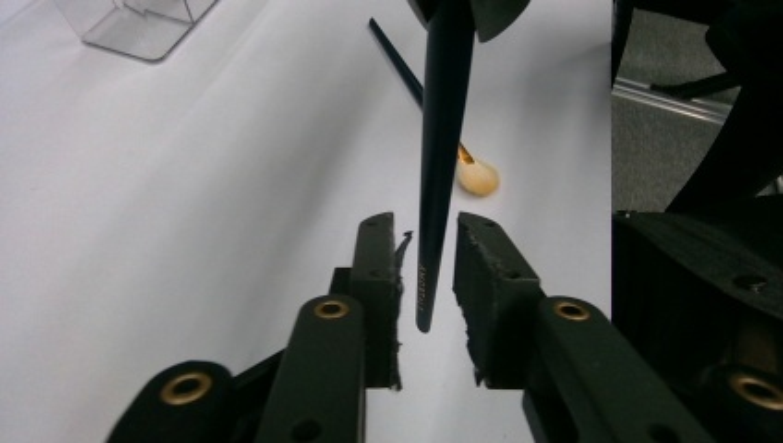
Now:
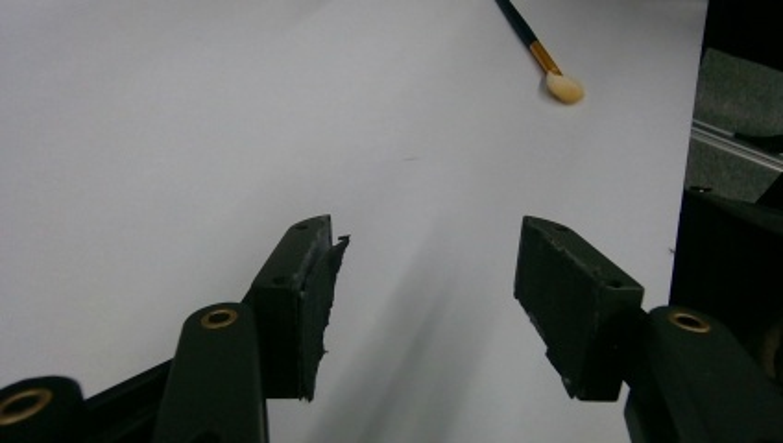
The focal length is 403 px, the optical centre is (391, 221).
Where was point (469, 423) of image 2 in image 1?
out of view
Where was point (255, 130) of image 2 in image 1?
[125, 313]
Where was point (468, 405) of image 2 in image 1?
out of view
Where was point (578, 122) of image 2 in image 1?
[496, 218]
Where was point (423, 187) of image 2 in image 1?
hidden
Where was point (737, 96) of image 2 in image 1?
[647, 47]
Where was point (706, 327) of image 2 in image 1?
on the gripper
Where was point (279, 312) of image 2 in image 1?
on the gripper
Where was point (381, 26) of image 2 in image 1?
[264, 123]
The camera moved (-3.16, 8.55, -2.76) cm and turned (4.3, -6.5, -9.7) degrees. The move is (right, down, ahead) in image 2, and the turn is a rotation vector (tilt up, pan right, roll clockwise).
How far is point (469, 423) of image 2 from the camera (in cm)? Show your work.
Same point in image 1: out of view, so can't triangulate
Depth by eye ~ 14.5 cm
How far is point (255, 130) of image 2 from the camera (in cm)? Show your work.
Same point in image 1: (125, 313)
Lens distortion: small
Corrected for the turn = (125, 313) rotated by (-4.3, 6.5, 9.7) degrees = (170, 298)
Parallax in y = 298 - 130 = 168 px
Pixels from centre = 298 - 221 = 77 px
Depth = (focal length * move down - pixels from centre * move ahead) / parallax = (403 * 8.55 - 77 * (-2.76)) / 168 = (3445.65 - (-212.52)) / 168 = 3658.17 / 168 = 21.8 cm
